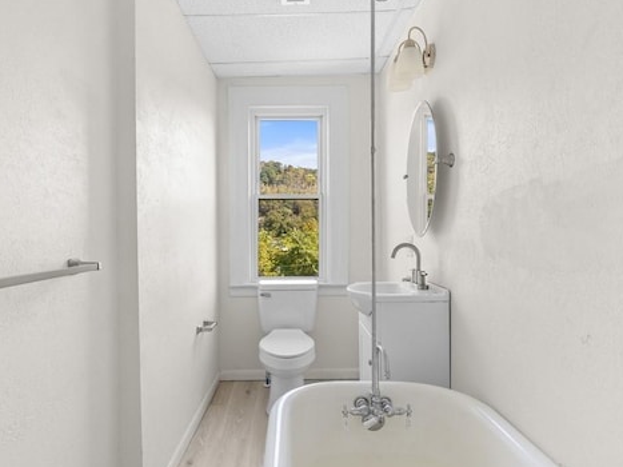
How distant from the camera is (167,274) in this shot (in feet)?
6.22

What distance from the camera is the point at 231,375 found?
10.3ft

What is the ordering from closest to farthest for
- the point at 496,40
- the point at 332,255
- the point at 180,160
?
the point at 496,40
the point at 180,160
the point at 332,255

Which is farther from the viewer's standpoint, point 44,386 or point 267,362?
point 267,362

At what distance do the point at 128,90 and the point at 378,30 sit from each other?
150cm

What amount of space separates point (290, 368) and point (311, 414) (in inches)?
36.7

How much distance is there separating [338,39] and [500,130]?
4.94ft

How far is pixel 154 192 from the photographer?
1.74 m

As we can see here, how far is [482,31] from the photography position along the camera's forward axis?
4.92 feet

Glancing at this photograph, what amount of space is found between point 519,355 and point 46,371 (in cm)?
132

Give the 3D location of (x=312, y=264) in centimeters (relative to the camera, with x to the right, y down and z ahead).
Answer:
(0, 24, 330)

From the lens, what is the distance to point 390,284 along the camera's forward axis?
217 cm

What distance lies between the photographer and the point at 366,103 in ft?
10.4

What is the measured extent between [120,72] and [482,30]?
1309mm

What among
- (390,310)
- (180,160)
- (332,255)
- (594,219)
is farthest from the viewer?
(332,255)

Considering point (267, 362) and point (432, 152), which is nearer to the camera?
point (432, 152)

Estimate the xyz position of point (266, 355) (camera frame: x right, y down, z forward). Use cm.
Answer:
(-27, 73, 251)

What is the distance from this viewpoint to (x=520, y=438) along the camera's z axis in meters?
1.20

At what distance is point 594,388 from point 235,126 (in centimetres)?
268

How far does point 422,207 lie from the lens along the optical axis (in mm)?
2051

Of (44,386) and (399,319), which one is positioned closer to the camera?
(44,386)

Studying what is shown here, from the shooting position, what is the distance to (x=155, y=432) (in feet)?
5.55

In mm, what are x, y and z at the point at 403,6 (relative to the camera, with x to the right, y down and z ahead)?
(462, -1154, 2188)
